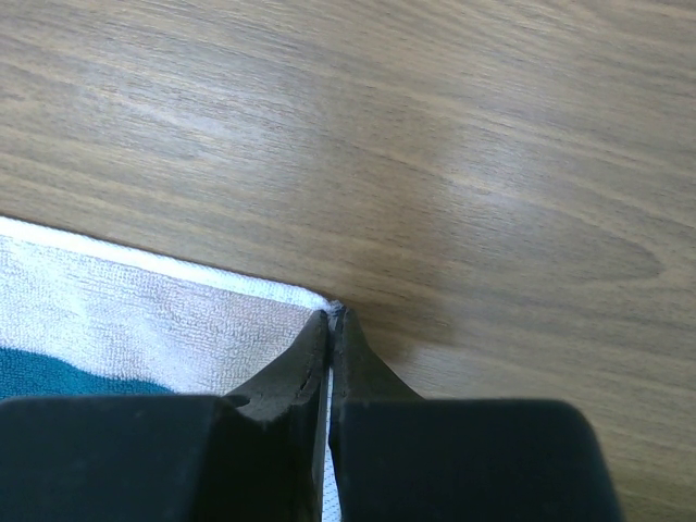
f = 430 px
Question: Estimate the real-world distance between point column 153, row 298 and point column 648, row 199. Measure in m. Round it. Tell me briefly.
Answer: Around 0.17 m.

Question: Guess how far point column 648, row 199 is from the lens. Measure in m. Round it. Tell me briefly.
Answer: That's 0.13 m.

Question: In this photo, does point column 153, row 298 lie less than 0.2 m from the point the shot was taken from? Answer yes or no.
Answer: Yes

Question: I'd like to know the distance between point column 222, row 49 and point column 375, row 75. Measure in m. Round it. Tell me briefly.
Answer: Around 0.05 m, point to point.

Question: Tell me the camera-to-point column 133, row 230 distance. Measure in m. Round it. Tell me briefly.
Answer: About 0.15 m.

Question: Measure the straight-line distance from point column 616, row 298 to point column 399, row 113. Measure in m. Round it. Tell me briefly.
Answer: Around 0.09 m.

